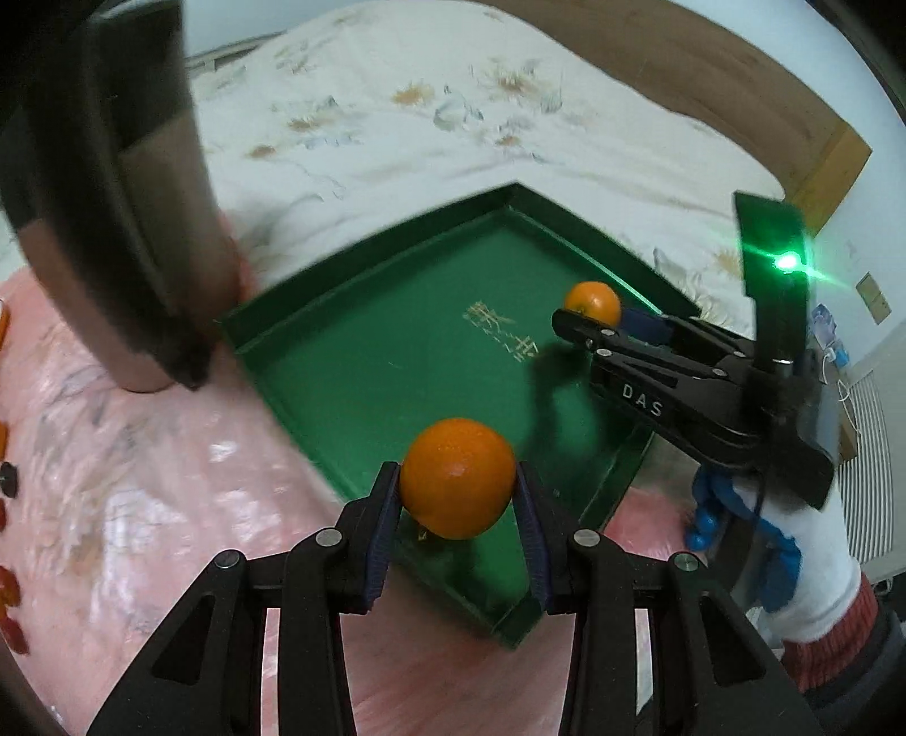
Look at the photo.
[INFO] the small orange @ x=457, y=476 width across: 3.7 cm.
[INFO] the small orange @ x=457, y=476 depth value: 10.2 cm.
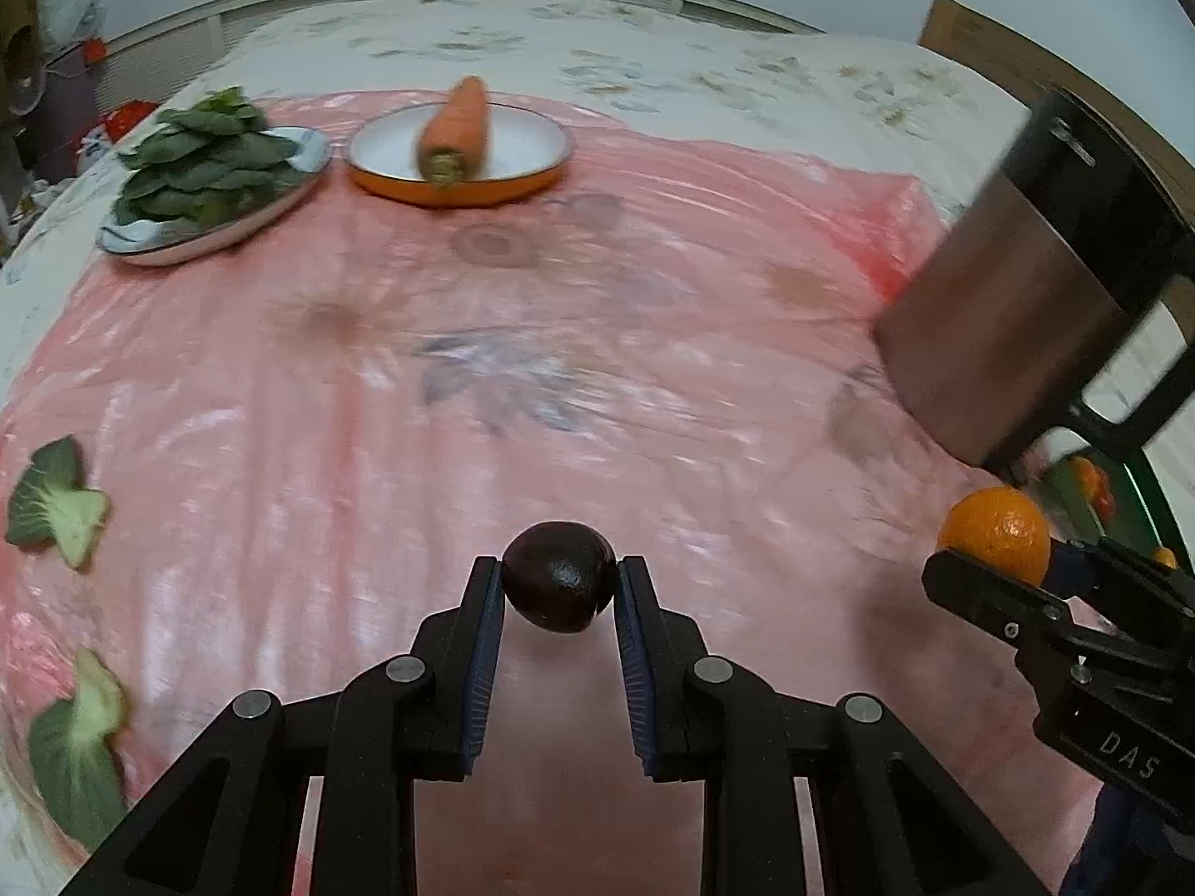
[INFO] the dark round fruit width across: 2.6 cm.
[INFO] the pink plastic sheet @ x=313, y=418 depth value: 19.0 cm.
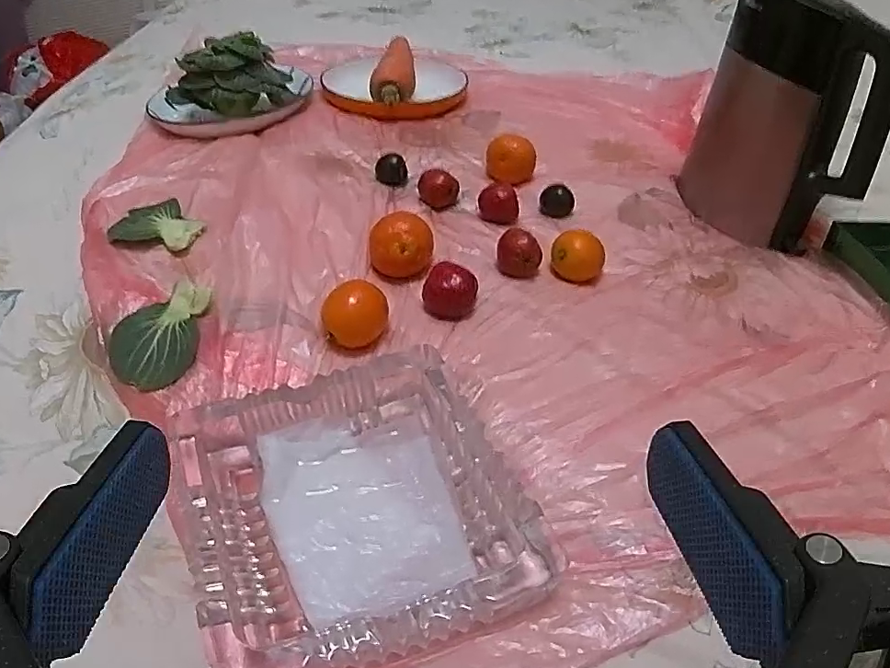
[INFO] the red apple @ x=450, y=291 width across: 3.4 cm.
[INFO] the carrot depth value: 56.6 cm.
